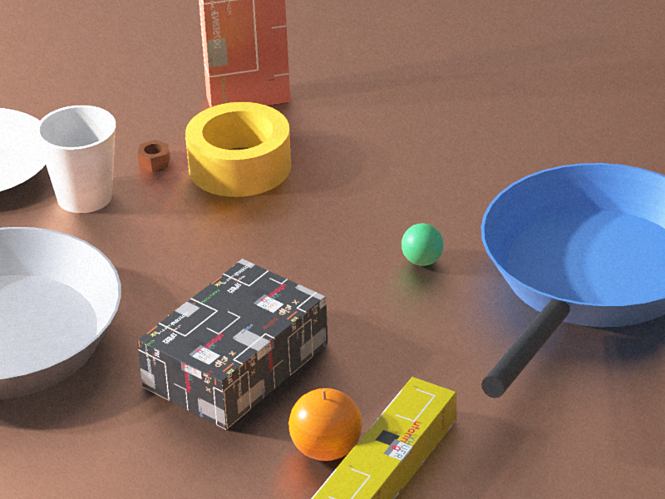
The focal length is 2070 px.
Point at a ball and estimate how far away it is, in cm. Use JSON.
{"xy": [422, 244], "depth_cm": 207.5}
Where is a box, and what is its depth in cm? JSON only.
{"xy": [233, 343], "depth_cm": 192.1}
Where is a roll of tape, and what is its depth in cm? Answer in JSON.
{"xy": [238, 165], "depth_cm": 218.7}
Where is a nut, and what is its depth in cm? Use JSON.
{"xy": [154, 155], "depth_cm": 225.0}
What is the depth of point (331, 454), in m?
1.850
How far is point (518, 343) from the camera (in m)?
1.901
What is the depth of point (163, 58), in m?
2.441
